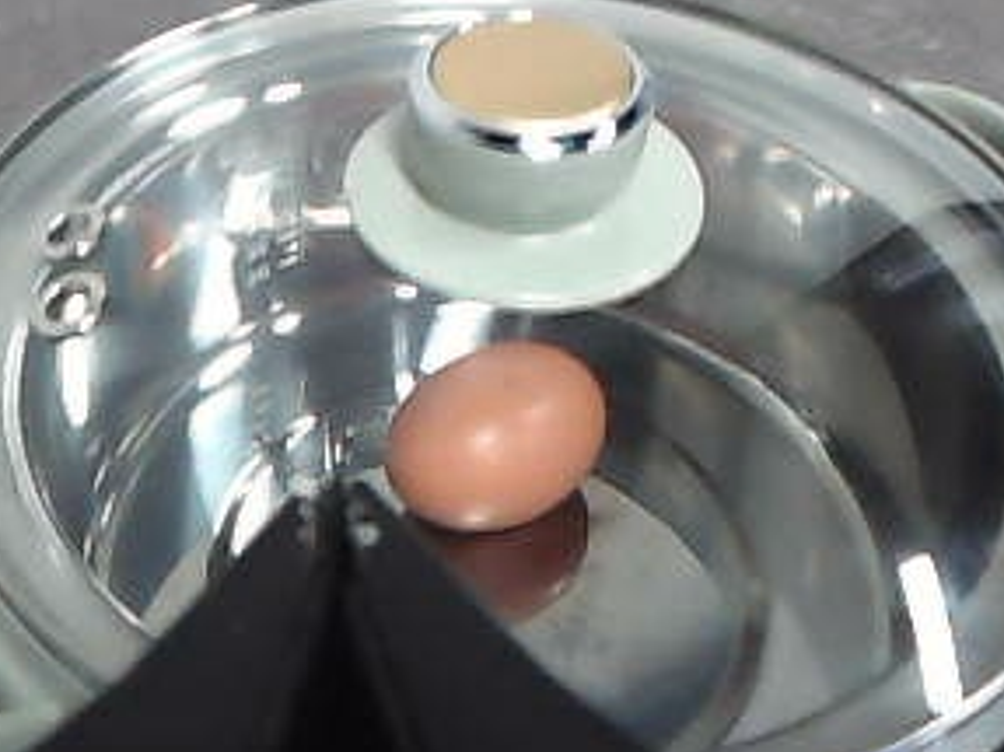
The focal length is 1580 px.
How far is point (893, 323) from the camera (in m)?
0.361
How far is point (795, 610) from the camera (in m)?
0.375
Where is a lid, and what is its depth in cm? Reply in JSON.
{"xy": [841, 512], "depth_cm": 38.2}
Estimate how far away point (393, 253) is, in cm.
30.0
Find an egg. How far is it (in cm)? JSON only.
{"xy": [498, 431], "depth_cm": 38.4}
